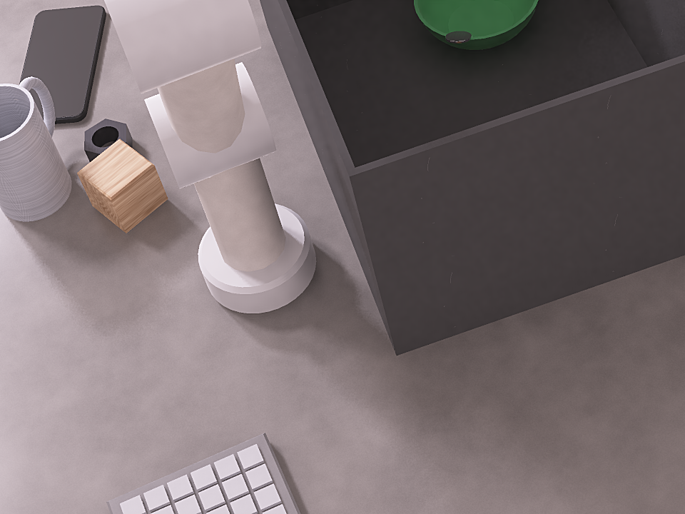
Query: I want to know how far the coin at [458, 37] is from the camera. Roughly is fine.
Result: ~1.4 m
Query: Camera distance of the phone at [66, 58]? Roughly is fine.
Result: ~1.5 m
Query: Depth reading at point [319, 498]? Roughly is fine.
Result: ~1.2 m
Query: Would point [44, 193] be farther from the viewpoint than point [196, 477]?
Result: yes
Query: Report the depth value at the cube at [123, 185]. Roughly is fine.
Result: ~1.3 m
